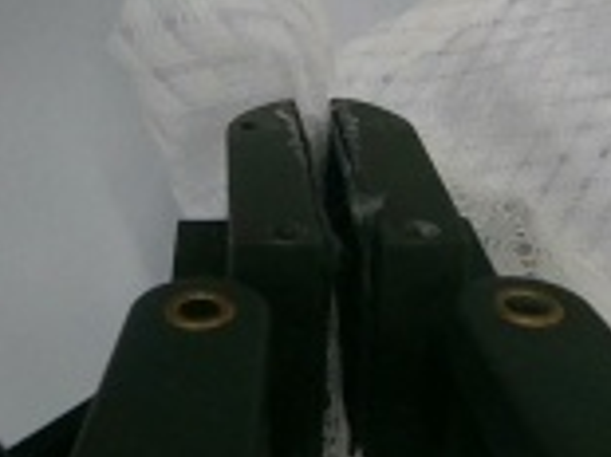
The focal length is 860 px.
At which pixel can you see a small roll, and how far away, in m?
[218,33], 0.124 m

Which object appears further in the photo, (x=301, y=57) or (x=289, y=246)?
(x=301, y=57)

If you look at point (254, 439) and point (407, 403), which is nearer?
point (254, 439)

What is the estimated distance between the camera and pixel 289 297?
81 mm

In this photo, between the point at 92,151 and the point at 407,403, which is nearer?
the point at 407,403

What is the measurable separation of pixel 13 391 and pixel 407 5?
112 millimetres

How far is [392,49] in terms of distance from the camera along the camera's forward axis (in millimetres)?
179

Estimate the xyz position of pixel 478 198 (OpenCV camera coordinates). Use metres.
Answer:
(0.033, -0.006, 0.165)

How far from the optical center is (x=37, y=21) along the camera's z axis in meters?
0.193

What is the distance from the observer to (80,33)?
0.625ft

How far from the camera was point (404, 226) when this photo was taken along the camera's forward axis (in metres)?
0.082

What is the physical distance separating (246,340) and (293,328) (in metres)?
0.013

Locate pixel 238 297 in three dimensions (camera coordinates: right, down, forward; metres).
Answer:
(-0.006, 0.006, 0.075)

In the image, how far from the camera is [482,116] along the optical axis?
0.171 metres

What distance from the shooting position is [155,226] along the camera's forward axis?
0.561 ft

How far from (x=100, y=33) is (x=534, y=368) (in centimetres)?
14.9

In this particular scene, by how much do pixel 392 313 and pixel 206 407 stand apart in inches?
0.95

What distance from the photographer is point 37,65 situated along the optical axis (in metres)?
0.189
